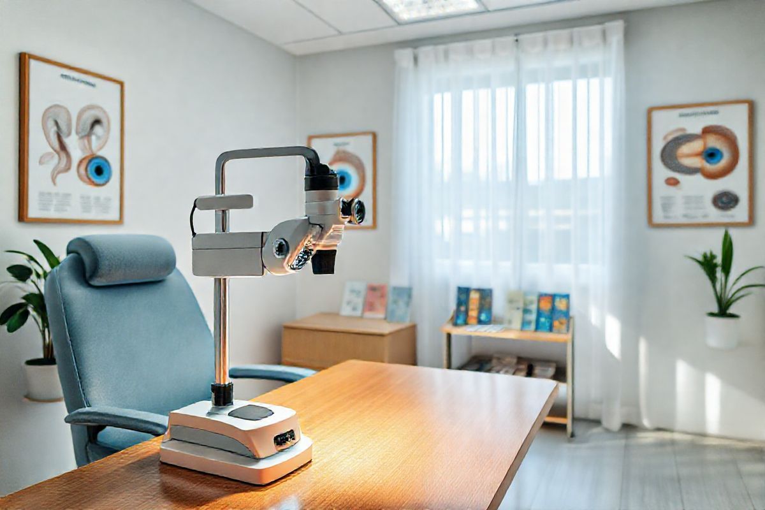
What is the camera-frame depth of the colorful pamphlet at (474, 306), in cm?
388.1
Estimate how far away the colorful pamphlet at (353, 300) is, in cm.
435.2
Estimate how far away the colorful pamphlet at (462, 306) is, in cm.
389.8
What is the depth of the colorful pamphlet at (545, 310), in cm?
367.4
